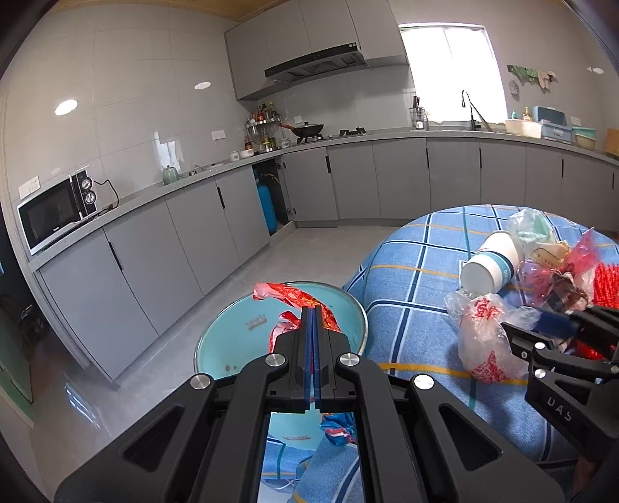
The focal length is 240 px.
0.1 m: is the red foil wrapper at x=293, y=295 farther than that from the camera? Reply YES or NO.

YES

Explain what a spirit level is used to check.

A spirit level is used to check whether a surface is perfectly horizontal or vertical.

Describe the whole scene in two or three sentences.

A kitchen with grey cabinets and a long counter curves around the room, with a microwave, a stove and a bright window. In front, a table with a blue plaid cloth holds a tipped cup and crumpled plastic wrappers, beside a round teal bin. Black gripper parts reach in from the bottom and right edges.

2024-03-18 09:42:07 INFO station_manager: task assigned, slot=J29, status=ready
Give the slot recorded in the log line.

Slot J29

Q: distance between the red foil wrapper at x=293, y=295 and the light-blue bin at x=217, y=336, in meters?

around 0.226 m

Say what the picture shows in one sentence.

The picture shows black gripper parts in a kitchen, near a round bin and a cloth-covered table with rubbish on it.

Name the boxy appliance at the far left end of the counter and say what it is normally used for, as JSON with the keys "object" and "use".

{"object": "microwave oven", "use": "heating food and drinks"}

